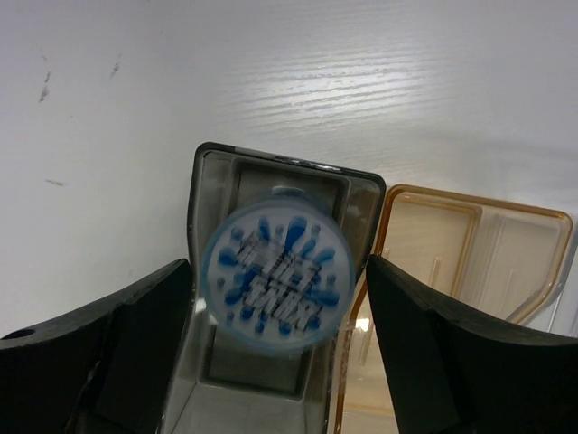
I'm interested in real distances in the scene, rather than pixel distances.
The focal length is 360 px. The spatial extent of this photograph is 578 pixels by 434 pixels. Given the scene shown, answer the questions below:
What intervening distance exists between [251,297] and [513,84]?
0.618 feet

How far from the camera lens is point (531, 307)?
22.1cm

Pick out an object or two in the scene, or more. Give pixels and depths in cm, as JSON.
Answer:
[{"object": "grey holder", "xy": [281, 163], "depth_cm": 14.7}]

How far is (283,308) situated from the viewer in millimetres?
145

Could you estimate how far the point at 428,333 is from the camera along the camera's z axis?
0.08 metres

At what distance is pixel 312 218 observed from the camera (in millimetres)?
140

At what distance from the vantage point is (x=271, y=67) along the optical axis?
7.84 inches

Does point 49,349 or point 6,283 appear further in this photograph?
point 6,283

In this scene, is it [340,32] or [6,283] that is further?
[6,283]

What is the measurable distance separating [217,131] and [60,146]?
0.09 meters

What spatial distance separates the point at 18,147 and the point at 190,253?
5.56 inches

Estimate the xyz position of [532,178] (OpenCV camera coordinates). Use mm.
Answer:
(144, -25, 210)

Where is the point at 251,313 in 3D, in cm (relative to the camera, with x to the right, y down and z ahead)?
(-1.6, 3.8, 14.6)

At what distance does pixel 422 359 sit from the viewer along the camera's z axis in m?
0.09

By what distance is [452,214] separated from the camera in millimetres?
212

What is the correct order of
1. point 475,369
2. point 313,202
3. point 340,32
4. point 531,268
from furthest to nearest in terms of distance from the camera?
1. point 531,268
2. point 340,32
3. point 313,202
4. point 475,369

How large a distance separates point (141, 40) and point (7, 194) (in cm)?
12.1

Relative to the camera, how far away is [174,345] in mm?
125
